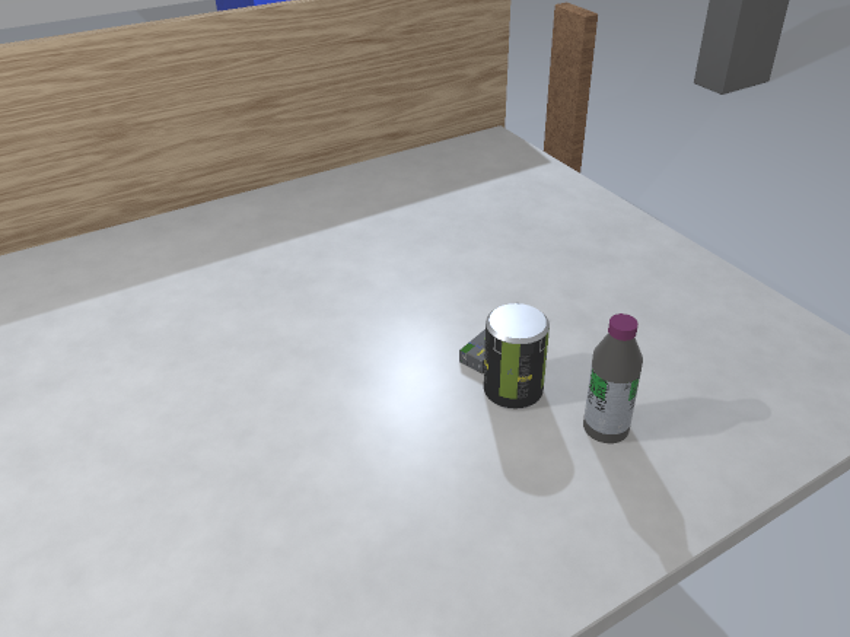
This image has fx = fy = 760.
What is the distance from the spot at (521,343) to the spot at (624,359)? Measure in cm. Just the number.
11.6

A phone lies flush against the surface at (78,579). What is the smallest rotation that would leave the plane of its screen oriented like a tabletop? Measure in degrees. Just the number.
0

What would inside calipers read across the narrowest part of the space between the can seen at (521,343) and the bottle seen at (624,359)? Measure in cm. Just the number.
5.8

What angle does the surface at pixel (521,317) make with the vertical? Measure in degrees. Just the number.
90

